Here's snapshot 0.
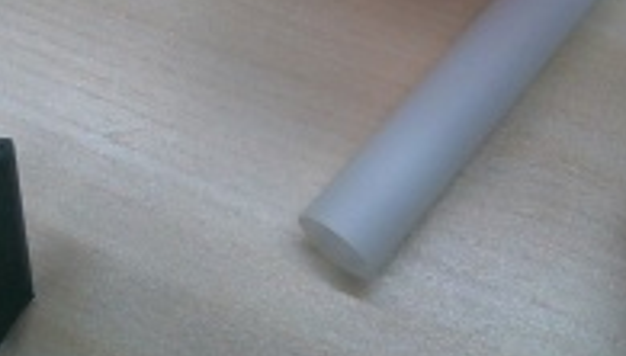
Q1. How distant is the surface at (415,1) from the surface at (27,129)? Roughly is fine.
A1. 3 in

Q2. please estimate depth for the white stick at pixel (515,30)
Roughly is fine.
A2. 4 in

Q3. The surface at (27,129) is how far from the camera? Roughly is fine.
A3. 4 in

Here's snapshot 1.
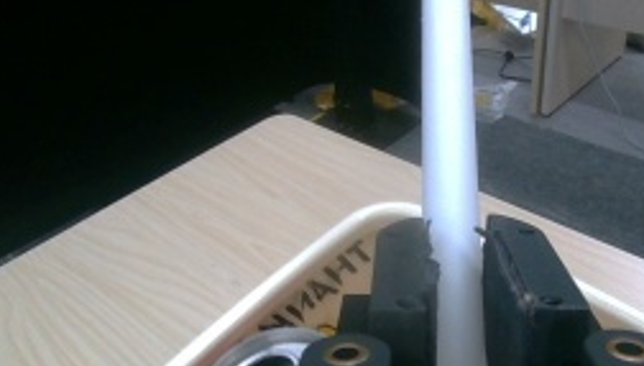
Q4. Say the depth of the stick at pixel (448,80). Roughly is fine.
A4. 5 in

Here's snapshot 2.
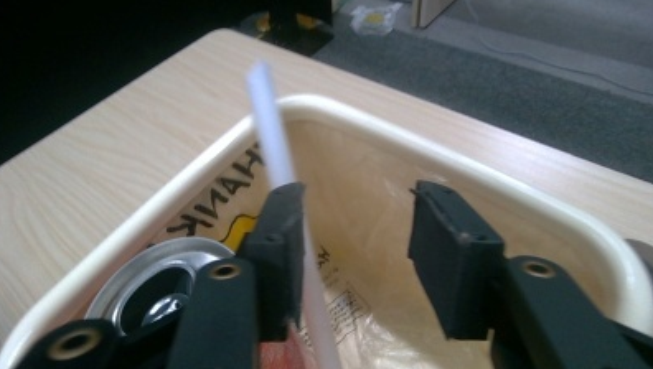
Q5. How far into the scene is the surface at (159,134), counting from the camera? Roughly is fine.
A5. 15 in

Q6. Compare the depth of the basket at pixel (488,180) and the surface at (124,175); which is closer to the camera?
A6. the basket at pixel (488,180)

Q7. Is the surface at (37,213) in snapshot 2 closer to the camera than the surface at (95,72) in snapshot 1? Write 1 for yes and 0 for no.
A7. 1

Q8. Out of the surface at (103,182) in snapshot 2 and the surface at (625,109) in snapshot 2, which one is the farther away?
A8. the surface at (625,109) in snapshot 2

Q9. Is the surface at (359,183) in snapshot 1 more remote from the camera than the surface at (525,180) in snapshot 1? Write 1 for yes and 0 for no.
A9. 0

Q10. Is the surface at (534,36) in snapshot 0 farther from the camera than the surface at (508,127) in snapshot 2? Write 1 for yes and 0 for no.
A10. 0

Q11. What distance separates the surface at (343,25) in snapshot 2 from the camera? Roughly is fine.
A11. 64 in

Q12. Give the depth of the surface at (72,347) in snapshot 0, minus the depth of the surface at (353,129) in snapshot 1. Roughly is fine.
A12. -64 in

